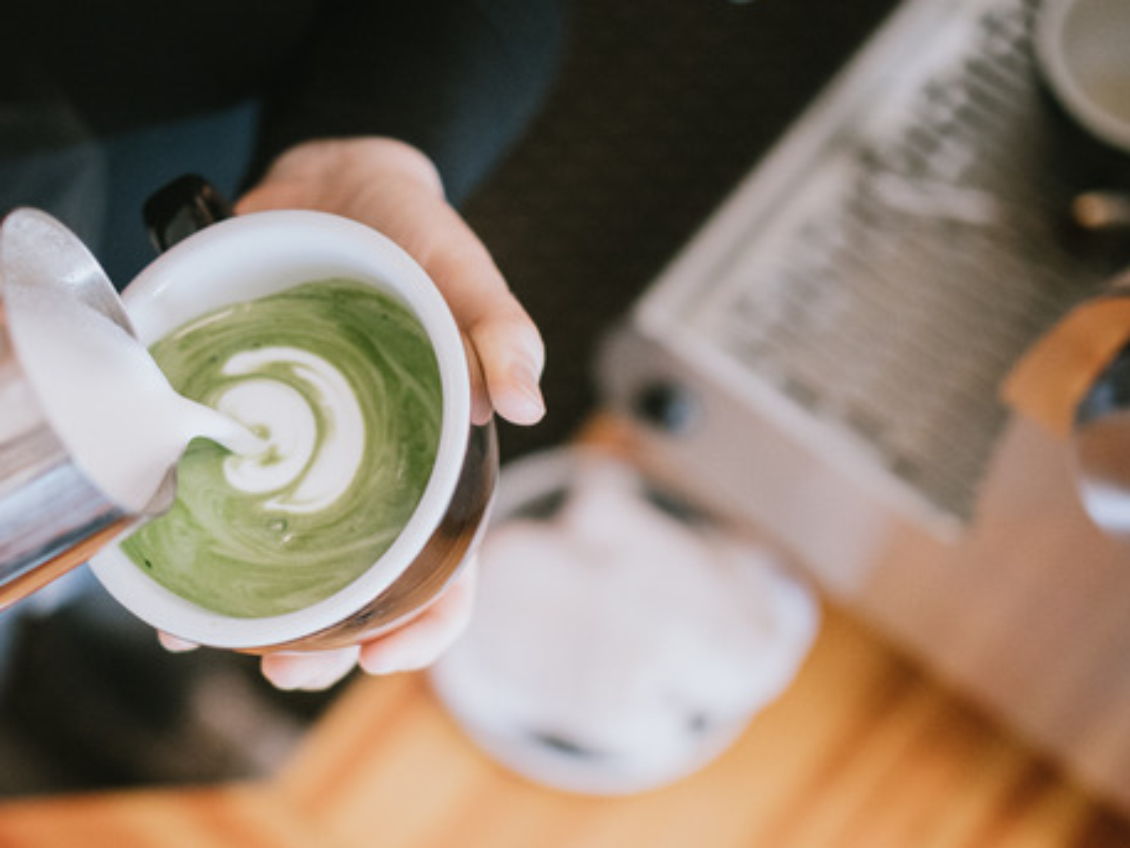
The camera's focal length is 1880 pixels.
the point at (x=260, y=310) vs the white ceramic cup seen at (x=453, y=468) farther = The point at (x=260, y=310).
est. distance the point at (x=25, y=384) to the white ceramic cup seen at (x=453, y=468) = 0.091 m.
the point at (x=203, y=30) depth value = 0.521 m.
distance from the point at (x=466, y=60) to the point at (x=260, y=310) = 0.128 m.
